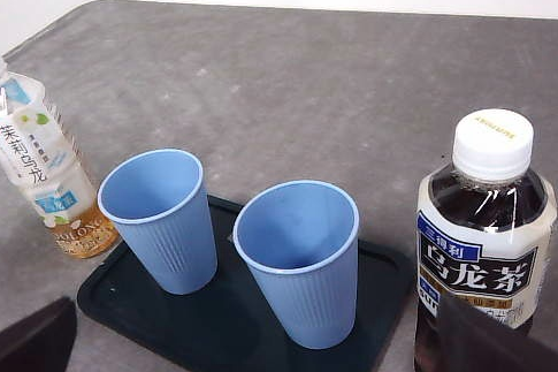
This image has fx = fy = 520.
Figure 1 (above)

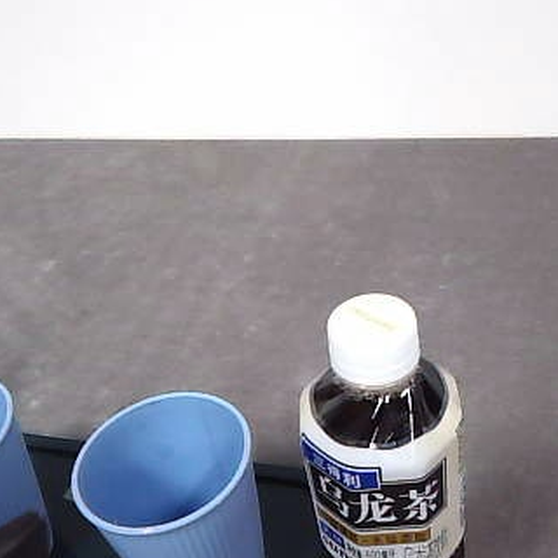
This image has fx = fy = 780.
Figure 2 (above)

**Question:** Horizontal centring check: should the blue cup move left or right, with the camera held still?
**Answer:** Right.

